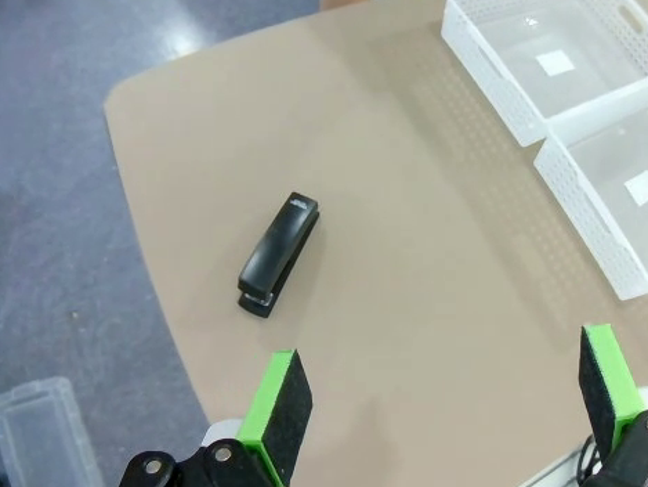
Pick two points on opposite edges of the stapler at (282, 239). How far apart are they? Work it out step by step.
Real span ≈ 12.0 cm
Endpoints: (246, 310), (304, 197)
Span in pixels = √((304 − 246)² + (310 − 197)²) = 127 px
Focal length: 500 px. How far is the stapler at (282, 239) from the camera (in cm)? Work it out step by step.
Depth = focal length × real span ÷ span in pixels = 500 × 12.0 ÷ 127 = 47.2 cm
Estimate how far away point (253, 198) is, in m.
0.508
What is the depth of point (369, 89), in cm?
58.4
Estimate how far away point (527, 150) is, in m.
0.585
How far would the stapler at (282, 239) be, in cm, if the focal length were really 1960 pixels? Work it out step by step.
Depth = focal length × real span ÷ span in pixels = 1960 × 12.0 ÷ 127 = 185.2 cm
